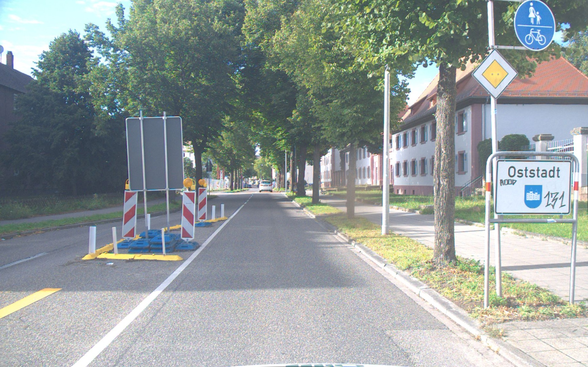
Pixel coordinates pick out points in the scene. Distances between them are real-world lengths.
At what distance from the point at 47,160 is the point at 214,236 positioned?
2754 cm

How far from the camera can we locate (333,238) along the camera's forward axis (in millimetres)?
13381

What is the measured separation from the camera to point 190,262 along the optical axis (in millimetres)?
9323

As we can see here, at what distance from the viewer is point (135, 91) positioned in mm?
29916

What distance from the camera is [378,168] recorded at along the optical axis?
221ft

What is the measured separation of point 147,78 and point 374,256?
1897 cm

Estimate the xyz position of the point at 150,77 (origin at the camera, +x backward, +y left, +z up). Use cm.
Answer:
(-2510, 752, 501)

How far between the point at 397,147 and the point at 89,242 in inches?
1921

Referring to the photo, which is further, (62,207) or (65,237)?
(62,207)

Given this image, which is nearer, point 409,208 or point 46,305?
point 46,305

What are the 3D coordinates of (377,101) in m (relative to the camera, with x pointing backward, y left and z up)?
(-16.39, -2.61, 2.48)

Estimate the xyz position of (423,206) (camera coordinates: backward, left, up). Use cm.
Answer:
(-2137, -540, -108)

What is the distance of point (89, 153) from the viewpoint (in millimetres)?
36723

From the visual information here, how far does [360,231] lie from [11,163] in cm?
3285

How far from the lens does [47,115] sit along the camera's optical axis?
36.3 m

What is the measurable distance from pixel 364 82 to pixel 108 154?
2909cm

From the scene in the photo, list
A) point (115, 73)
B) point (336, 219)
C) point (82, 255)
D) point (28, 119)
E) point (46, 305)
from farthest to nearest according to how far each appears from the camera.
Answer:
point (28, 119) > point (115, 73) > point (336, 219) > point (82, 255) > point (46, 305)

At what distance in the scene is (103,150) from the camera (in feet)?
119

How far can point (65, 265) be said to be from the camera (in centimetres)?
880

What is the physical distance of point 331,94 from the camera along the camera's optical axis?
17203mm

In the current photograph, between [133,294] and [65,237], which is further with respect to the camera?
[65,237]

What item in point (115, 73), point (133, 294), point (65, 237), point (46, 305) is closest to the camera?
point (46, 305)

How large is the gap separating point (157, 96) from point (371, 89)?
1370cm
